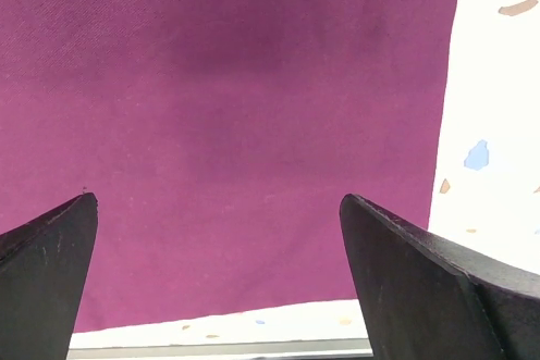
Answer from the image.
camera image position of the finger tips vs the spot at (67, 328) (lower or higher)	higher
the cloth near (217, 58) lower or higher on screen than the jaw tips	higher
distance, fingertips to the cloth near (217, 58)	2.3 in
